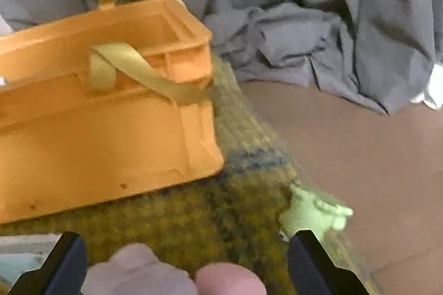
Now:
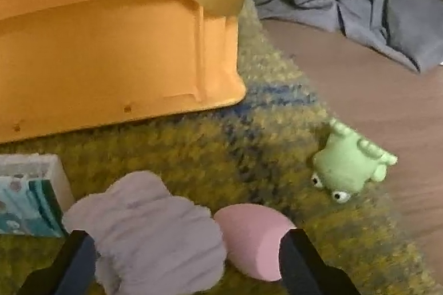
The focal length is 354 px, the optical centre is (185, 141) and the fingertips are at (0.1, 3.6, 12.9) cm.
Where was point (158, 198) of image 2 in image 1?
[149, 264]
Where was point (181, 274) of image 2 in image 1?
out of view
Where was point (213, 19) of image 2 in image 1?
[187, 107]
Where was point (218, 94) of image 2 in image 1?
[199, 167]
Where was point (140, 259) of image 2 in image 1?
out of view
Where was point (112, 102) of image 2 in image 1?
[110, 182]
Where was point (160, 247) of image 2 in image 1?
out of view
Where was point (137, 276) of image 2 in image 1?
out of view
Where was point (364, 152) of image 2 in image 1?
[320, 209]
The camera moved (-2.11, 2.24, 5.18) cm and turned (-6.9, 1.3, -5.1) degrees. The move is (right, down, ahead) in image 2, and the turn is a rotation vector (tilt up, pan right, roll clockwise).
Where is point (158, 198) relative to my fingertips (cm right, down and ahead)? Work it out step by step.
Same point in image 1: (149, 264)
Lens distortion: too large to triangulate
Depth by eye ≈ 17.1 cm
Right of the camera = (x − centre x) × depth ÷ focal length = (158 − 185) × 17.1 ÷ 354 = -1.3 cm
Down from the camera = (y − centre y) × depth ÷ focal length = (198 − 141) × 17.1 ÷ 354 = 2.8 cm
From the fingertips = (right, down, depth) − fingertips = (-1.3, 2.8, 17.1) − (0.1, 3.6, 12.9) = (-1.4, -0.8, 4.2) cm
Between the fingers? no
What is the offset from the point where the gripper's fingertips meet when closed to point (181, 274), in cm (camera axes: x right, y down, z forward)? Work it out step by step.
Same point in image 1: out of view, so can't triangulate
Depth by eye ≈ 14.8 cm
Right of the camera ≈ -0.2 cm
Down from the camera ≈ 5.9 cm
From the fingertips = (right, down, depth) − fingertips = (-0.2, 5.9, 14.8) − (0.1, 3.6, 12.9) = (-0.3, 2.3, 1.9) cm
Between the fingers? no
